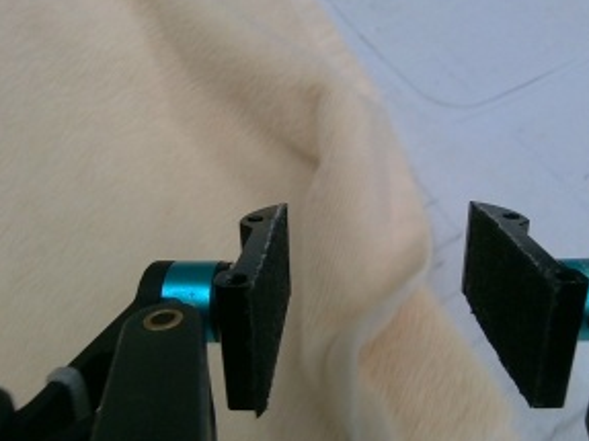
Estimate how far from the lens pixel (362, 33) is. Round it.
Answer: From the lens, pixel (362, 33) is about 25 cm away.
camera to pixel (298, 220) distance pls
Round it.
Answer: From where the picture was taken, pixel (298, 220) is about 19 cm away.
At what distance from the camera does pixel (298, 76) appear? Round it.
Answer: Pixel (298, 76) lies at roughly 21 cm from the camera.
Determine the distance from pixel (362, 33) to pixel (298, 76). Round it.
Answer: The estimated distance from pixel (298, 76) to pixel (362, 33) is 7 cm.
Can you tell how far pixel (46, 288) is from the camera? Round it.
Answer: The z-distance from the camera to pixel (46, 288) is 19 cm.
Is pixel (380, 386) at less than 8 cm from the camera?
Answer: No
